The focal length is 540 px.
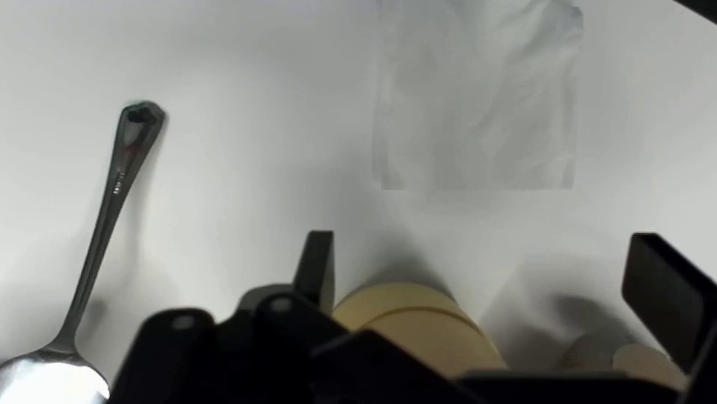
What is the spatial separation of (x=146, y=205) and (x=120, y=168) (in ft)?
0.09

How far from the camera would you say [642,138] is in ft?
1.02

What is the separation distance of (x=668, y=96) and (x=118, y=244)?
316 millimetres

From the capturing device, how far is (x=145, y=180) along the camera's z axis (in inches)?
11.25

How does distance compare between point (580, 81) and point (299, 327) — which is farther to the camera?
point (580, 81)

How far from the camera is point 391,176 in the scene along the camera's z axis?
0.30 m

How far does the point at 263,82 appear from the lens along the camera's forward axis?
0.28m

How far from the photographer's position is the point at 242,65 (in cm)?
28.1

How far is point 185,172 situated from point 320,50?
95 mm

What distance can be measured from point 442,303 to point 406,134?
0.09 m

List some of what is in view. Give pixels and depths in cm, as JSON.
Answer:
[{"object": "bottle", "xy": [415, 316], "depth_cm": 25.1}]

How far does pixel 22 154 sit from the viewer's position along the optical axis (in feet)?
0.91

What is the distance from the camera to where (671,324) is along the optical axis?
13.3 centimetres

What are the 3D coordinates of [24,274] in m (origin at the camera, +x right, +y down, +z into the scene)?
(-0.172, 0.037, 0.287)

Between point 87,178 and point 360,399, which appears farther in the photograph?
point 87,178

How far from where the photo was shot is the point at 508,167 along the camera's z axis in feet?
1.00

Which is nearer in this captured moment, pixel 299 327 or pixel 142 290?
pixel 299 327

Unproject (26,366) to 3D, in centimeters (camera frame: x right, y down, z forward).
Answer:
(-13.9, 6.9, 23.4)
